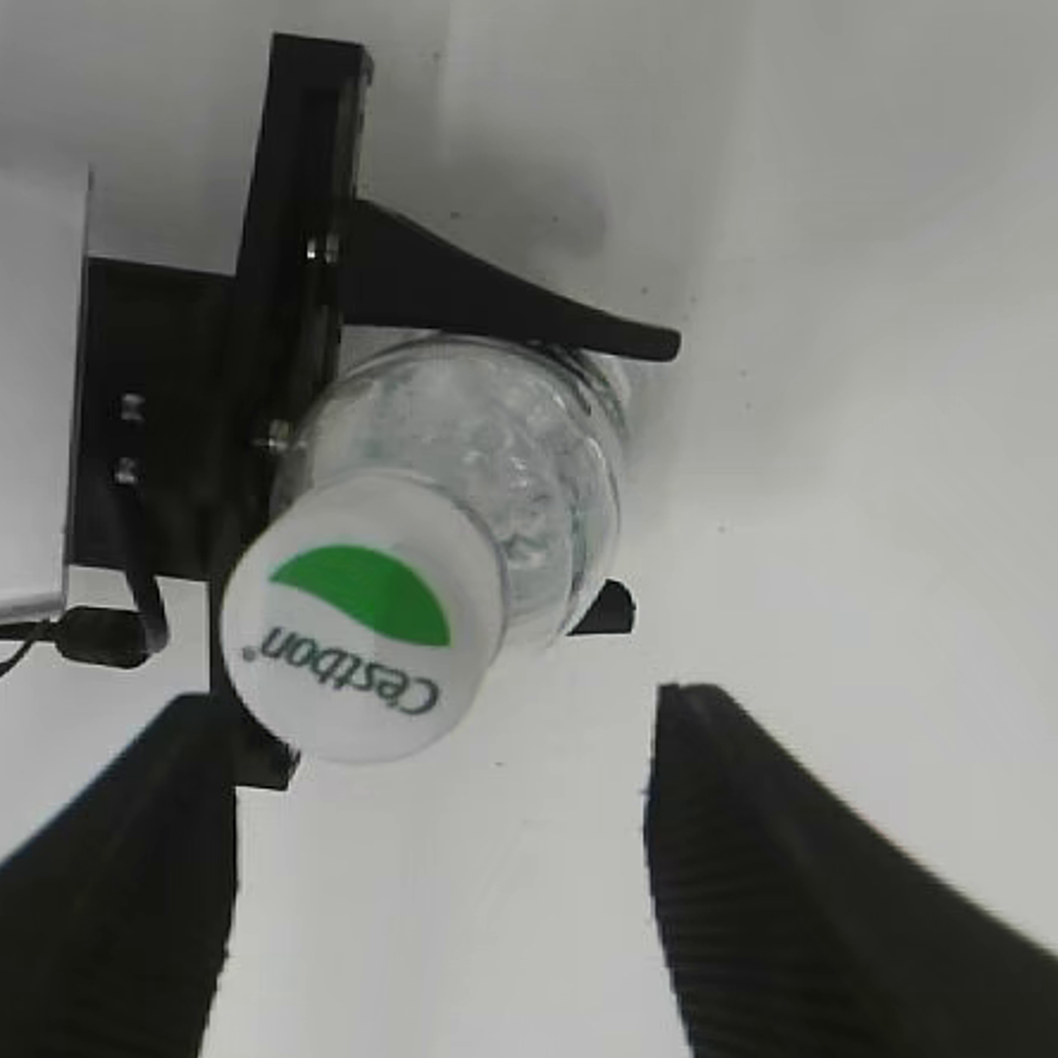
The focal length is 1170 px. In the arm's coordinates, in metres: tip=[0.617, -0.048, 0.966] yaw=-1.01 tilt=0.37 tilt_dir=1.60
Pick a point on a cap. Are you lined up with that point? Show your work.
Cap: at (361, 615)
Where the gripper would land: (541, 638)
Gap right in the image ≈ -0.010 m
Gap up in the image ≈ 0.016 m
Image right, in the arm's axes = (cos(yaw), sin(yaw)) = (cos(-1.01), sin(-1.01)) = (0.532, -0.847)
Image up, in the arm's axes = (-sin(yaw), cos(yaw)) = (0.847, 0.532)
Move = gap right × image right + gap up × image up = -0.010 × (0.532, -0.847) + 0.016 × (0.847, 0.532) = (0.008, 0.017) m
Target = tip + move = (0.617, -0.048) + (0.008, 0.017) = (0.625, -0.031) m
Length of the move = √(0.008² + 0.017²) = 0.019 m
Lined up (within 0.02 m)? 0.019 < 0.02, so yes
